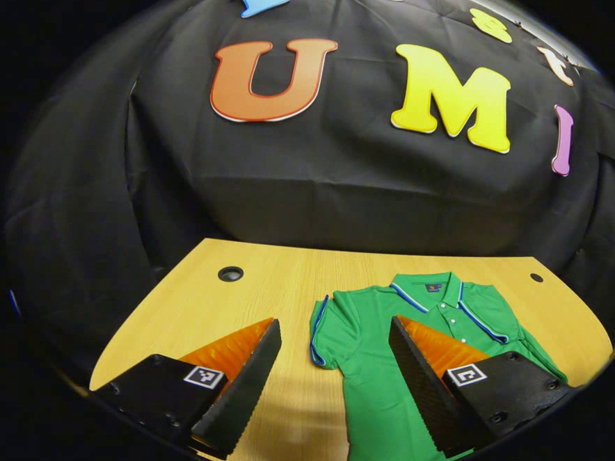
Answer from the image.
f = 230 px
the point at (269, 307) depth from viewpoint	34.9 cm
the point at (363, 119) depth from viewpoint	41.4 cm
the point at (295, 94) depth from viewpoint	40.7 cm
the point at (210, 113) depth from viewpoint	42.7 cm
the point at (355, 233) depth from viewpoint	52.6 cm
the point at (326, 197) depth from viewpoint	49.3 cm
